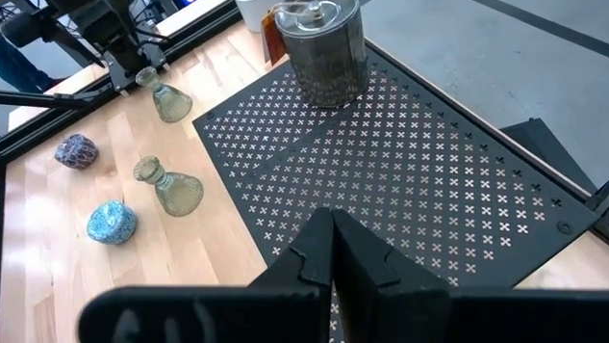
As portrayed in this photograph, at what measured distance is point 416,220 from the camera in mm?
246

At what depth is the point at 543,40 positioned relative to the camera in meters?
1.47

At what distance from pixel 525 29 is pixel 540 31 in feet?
0.21

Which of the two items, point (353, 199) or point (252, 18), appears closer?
point (353, 199)

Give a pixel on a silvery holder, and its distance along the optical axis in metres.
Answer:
[326,46], 0.259 metres

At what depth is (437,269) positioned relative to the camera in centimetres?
22.5

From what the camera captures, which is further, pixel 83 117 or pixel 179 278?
pixel 83 117

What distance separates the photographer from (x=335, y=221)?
0.308 feet

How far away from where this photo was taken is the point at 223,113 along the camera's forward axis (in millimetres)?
364

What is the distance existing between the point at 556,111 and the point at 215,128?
57.98 inches

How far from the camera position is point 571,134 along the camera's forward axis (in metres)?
1.21

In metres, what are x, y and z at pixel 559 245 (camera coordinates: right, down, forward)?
(0.173, 0.050, 0.210)

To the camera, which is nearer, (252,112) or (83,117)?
(252,112)

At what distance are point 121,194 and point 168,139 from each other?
0.12m

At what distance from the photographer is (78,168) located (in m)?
0.59

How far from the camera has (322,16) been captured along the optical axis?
0.880 feet

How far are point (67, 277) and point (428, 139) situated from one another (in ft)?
1.79

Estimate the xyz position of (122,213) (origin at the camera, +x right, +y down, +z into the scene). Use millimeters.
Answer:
(-270, 62, 460)
